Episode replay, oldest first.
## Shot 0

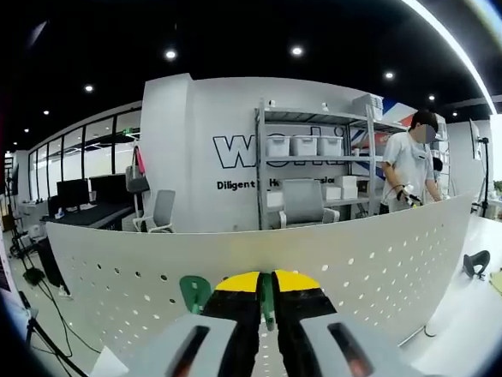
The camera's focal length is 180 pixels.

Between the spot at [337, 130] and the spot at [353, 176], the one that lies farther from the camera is the spot at [337, 130].
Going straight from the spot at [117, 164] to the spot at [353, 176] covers 401 centimetres.
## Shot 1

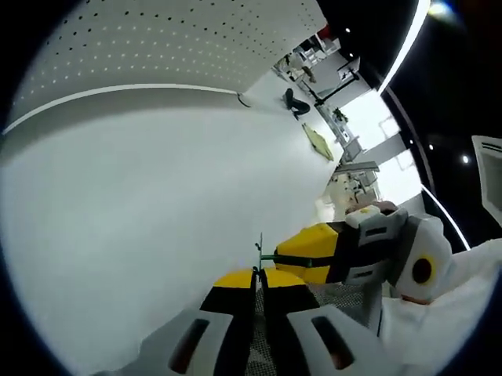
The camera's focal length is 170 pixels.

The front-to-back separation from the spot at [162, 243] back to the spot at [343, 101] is 402 centimetres.
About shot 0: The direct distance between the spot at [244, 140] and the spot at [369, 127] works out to 174 centimetres.
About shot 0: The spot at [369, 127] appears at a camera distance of 191 centimetres.
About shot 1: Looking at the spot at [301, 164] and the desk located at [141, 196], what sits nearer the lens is the desk located at [141, 196].
